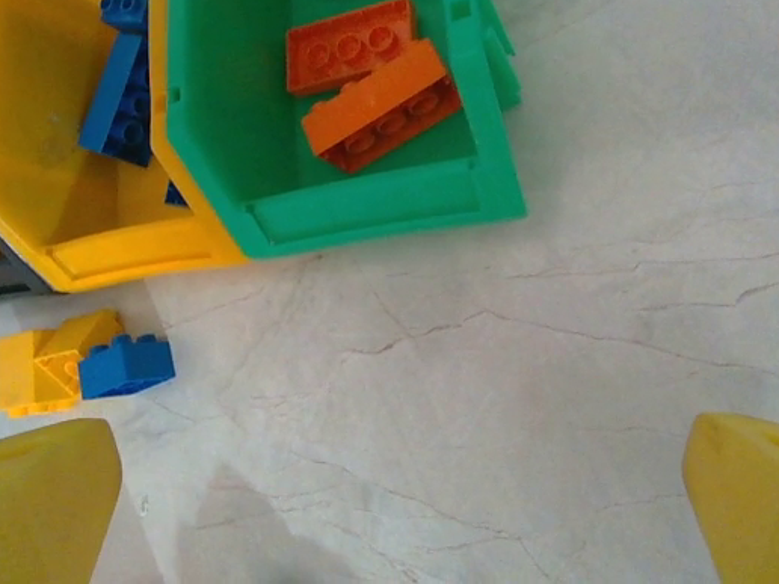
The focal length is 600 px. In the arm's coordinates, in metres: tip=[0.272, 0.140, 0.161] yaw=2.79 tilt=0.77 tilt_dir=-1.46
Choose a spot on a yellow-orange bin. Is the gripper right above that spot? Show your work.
Yellow-orange bin: pixel (27, 132)
Spot straight below the gripper: (554, 391)
Offset right in the image: about -0.236 m
Offset up in the image: about 0.124 m
Image right, in the arm's axes = (cos(yaw), sin(yaw)) = (cos(2.79), sin(2.79)) = (-0.939, 0.344)
Image up, in the arm's axes = (-sin(yaw), cos(yaw)) = (-0.344, -0.939)
Move = offset right * image right + offset up * image up = -0.236 * (-0.939, 0.344) + 0.124 * (-0.344, -0.939) = (0.179, -0.198) m
Target = tip + move = (0.272, 0.140) + (0.179, -0.198) = (0.451, -0.058) m
Length of the move = sqrt(0.179^2 + (-0.198)^2) = 0.267 m
Lined up (within 0.02 m)? 0.267 >= 0.02, so no
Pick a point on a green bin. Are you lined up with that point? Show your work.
Green bin: pixel (367, 219)
Spot straight below the gripper: (554, 391)
Offset right in the image: about -0.061 m
Offset up in the image: about 0.066 m
Image right, in the arm's axes = (cos(yaw), sin(yaw)) = (cos(2.79), sin(2.79)) = (-0.939, 0.344)
Image up, in the arm's axes = (-sin(yaw), cos(yaw)) = (-0.344, -0.939)
Move = offset right * image right + offset up * image up = -0.061 * (-0.939, 0.344) + 0.066 * (-0.344, -0.939) = (0.035, -0.083) m
Target = tip + move = (0.272, 0.140) + (0.035, -0.083) = (0.307, 0.057) m
Length of the move = sqrt(0.035^2 + (-0.083)^2) = 0.090 m
Lined up (within 0.02 m)? 0.090 >= 0.02, so no
